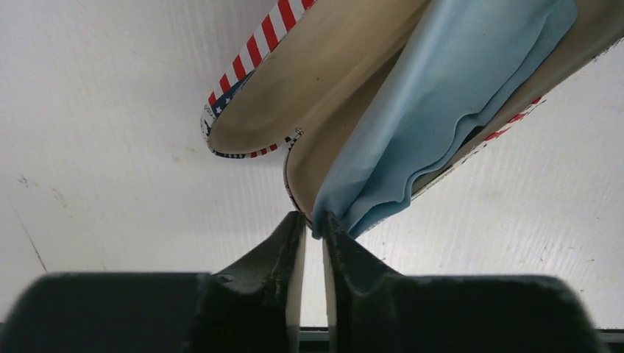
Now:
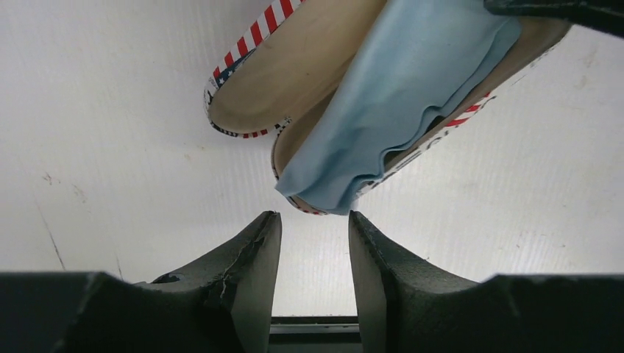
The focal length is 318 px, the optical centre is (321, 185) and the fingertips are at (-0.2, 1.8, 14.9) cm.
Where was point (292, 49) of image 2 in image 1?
[298, 54]
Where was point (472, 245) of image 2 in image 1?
[490, 257]
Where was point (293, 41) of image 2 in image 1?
[300, 45]
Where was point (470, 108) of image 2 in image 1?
[515, 117]
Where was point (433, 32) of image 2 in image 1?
[467, 20]
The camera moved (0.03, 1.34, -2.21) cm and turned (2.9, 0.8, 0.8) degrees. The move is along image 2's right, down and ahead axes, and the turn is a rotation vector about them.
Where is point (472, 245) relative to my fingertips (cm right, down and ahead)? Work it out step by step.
Same point in image 1: (490, 257)
Lens distortion: small
With the camera's turn undone = (490, 257) rotated by (-2.9, -0.8, -0.8) degrees = (488, 271)
Shift in y = 271 − 245 = 26 px
Pixels from centre = 271 − 185 = 86 px
Depth = (focal length × move down − pixels from centre × move ahead) ÷ shift = (318 × 1.34 − 86 × (-2.21)) ÷ 26 = (426.12 − (-190.06)) ÷ 26 = 616.18 ÷ 26 = 23.7 cm
Right of the camera = (x − centre x) × depth ÷ focal length = (472 − 321) × 23.7 ÷ 318 = 11.3 cm
Down from the camera = (y − centre y) × depth ÷ focal length = (245 − 185) × 23.7 ÷ 318 = 4.5 cm
From the fingertips = (right, down, depth) − fingertips = (11.3, 4.5, 23.7) − (-0.2, 1.8, 14.9) = (11.5, 2.7, 8.8) cm
Between the fingers? no
